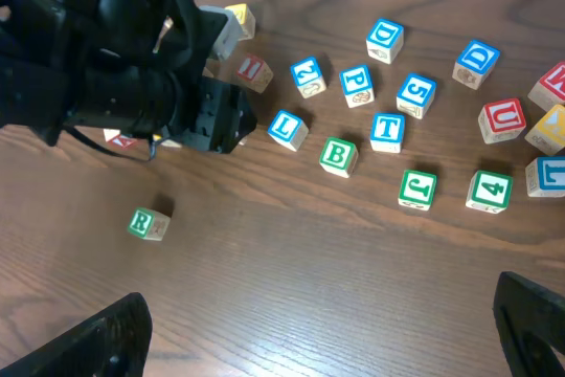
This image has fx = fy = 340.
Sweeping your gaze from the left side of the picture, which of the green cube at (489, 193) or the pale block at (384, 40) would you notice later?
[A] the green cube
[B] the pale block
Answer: A
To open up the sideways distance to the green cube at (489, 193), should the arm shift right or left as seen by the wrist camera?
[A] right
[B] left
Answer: B
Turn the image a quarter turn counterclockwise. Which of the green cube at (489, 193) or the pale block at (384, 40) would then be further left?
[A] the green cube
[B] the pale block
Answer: B
